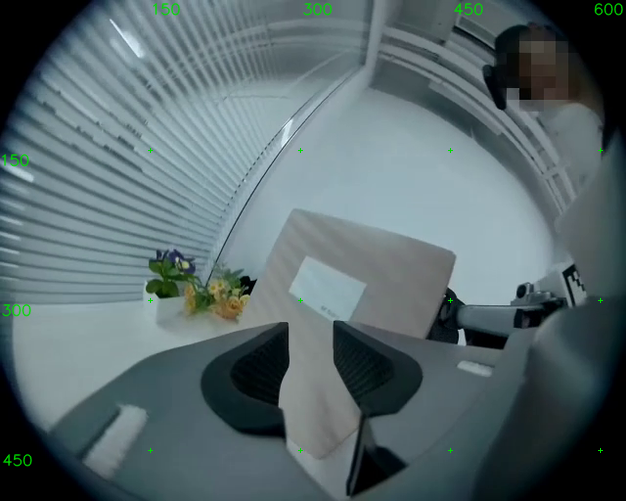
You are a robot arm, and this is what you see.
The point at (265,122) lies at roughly 0.39 metres from the camera.
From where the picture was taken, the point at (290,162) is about 0.57 metres away.
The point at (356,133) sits 0.81 metres from the camera.
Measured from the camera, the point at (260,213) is 0.56 metres away.
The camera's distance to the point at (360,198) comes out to 0.74 metres.
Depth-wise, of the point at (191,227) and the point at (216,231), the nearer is the point at (191,227).
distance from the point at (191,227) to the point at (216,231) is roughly 0.10 metres
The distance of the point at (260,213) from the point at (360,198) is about 0.51 metres.
